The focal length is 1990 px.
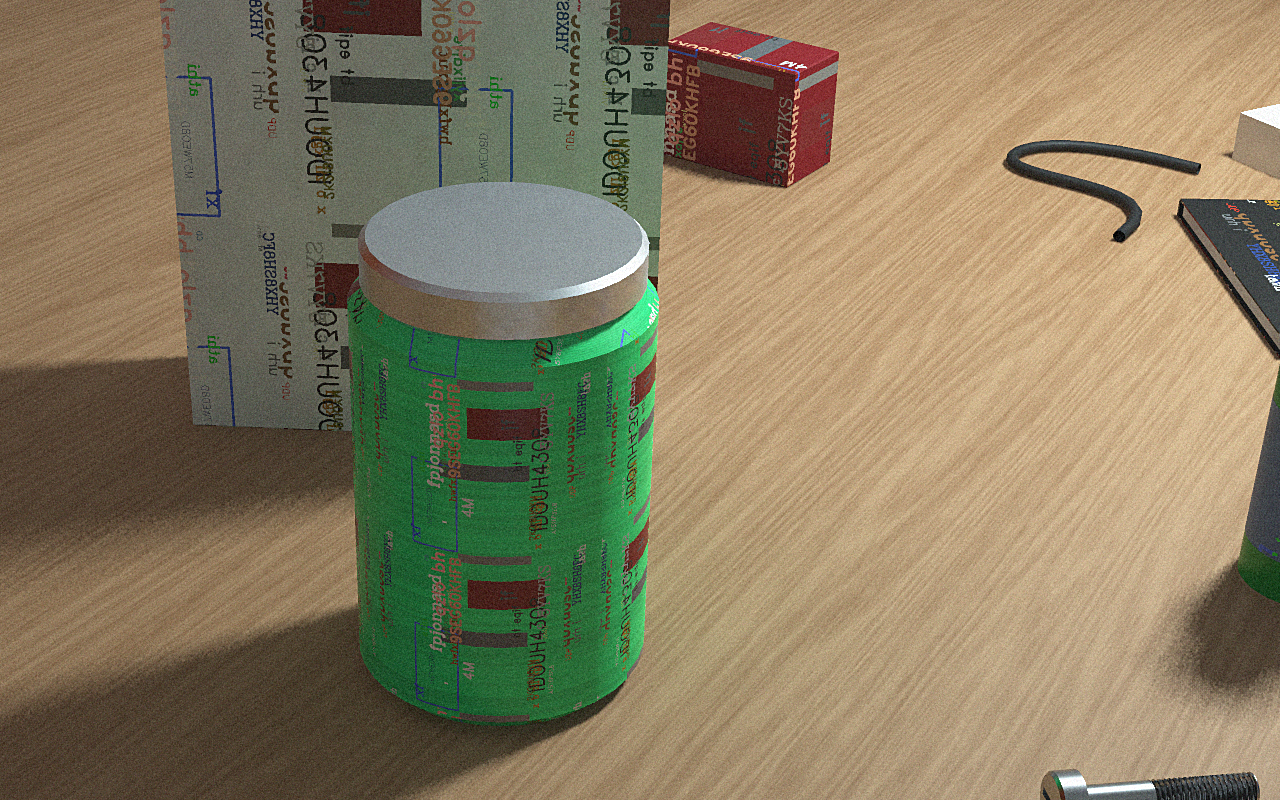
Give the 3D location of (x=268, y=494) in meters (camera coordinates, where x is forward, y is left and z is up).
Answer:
(0.710, 0.133, -0.034)

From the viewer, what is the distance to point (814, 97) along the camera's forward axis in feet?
3.216

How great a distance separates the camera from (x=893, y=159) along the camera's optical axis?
102.5 cm

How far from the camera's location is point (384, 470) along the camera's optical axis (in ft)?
1.850

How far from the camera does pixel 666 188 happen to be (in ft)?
3.212

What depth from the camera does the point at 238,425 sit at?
0.751 m

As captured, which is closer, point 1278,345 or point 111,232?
point 1278,345

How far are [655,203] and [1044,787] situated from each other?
0.253m

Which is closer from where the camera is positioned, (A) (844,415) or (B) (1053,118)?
(A) (844,415)

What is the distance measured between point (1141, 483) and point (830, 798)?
0.749ft

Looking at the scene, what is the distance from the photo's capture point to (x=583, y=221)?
57.4cm

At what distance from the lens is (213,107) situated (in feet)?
2.270

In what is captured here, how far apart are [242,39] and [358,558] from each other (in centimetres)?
19.6

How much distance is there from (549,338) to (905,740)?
0.556 feet

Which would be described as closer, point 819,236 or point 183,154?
point 183,154

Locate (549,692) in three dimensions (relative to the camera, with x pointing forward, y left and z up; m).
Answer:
(0.588, 0.027, -0.086)

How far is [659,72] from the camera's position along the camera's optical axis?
0.683 metres
